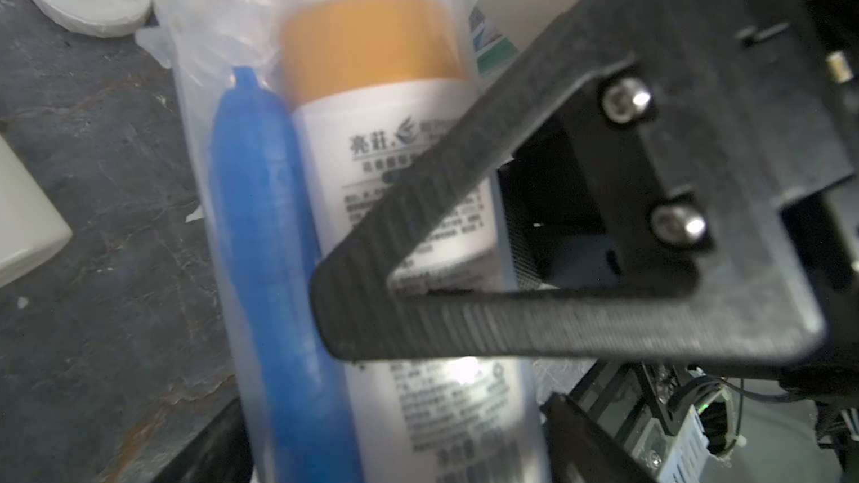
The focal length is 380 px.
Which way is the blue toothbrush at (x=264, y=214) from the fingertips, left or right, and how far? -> Left 2.7 cm.
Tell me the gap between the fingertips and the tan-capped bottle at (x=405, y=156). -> 6.1 cm.
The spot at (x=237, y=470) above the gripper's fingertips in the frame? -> No.
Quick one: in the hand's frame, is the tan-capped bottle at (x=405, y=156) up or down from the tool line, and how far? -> Up 6.0 cm.
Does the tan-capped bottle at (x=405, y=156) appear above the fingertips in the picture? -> Yes.
